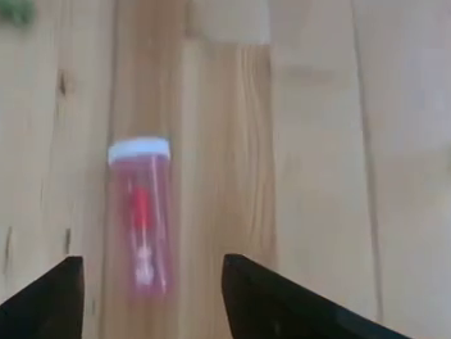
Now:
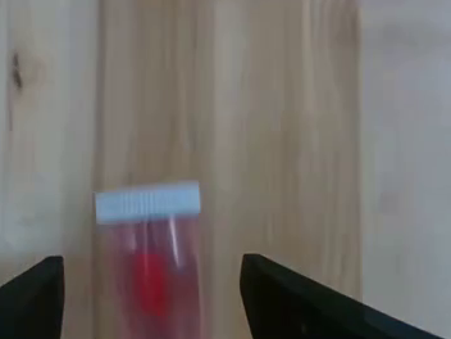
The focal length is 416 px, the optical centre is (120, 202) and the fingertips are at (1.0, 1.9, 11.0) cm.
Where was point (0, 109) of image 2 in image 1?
[51, 106]
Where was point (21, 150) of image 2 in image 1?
[63, 131]
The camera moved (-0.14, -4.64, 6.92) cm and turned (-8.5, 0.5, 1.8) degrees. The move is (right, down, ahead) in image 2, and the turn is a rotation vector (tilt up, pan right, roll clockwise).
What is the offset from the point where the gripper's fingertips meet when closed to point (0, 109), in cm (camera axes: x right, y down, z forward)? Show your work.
Match in image 1: (51, 106)
Lens distortion: small
Without the rotation = (51, 106) rotated by (8.5, -0.5, -1.8) degrees = (40, 40)
Shift in y = 40 - 109 = -69 px
Pixels from centre = 40 - 202 = -162 px
Depth = (focal length * move down - pixels from centre * move ahead) / shift = (416 * (-4.64) - (-162) * 6.92) / (-69) = (-1930.24 - (-1121.04)) / (-69) = -809.2 / (-69) = 11.7 cm
Right of the camera = (x - centre x) * depth / focal length = (0 - 120) * 11.7 / 416 = -3.4 cm
Down from the camera = (y - centre y) * depth / focal length = (109 - 202) * 11.7 / 416 = -2.6 cm
Offset = (right, down, depth) - fingertips = (-3.4, -2.6, 11.7) - (1.0, 1.9, 11.0) = (-4.4, -4.5, 0.7) cm
Between the fingers? no
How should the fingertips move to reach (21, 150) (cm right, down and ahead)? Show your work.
Match in image 1: (63, 131)
Lens distortion: small
Without the rotation = (63, 131) rotated by (8.5, -0.5, -1.8) degrees = (54, 67)
Shift in y = 67 - 150 = -83 px
Pixels from centre = 67 - 202 = -135 px
Depth = (focal length * move down - pixels from centre * move ahead) / shift = (416 * (-4.64) - (-135) * 6.92) / (-83) = (-1930.24 - (-934.2)) / (-83) = -996.04 / (-83) = 12.0 cm
Right of the camera = (x - centre x) * depth / focal length = (21 - 120) * 12.0 / 416 = -2.9 cm
Down from the camera = (y - centre y) * depth / focal length = (150 - 202) * 12.0 / 416 = -1.5 cm
Offset = (right, down, depth) - fingertips = (-2.9, -1.5, 12.0) - (1.0, 1.9, 11.0) = (-3.9, -3.4, 1.0) cm
Between the fingers? no
